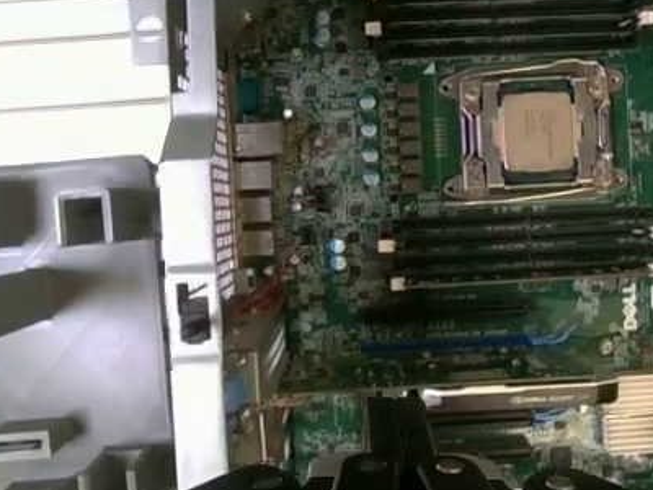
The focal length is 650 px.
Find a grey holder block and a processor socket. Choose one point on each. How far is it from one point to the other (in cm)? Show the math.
Grey holder block: at (18, 441), depth: about 35.2 cm
Processor socket: at (534, 123), depth: about 35.0 cm
Gap across the image: about 33.3 cm
Depth gap = 35.2 - 35.0 = 0.2 cm
Total distance = sqrt(gap across the image^2 + depth gap^2) = sqrt(33.3^2 + 0.2^2) = 33.3 cm
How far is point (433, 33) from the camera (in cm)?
35.2
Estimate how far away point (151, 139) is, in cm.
37.7
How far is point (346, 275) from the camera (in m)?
0.358
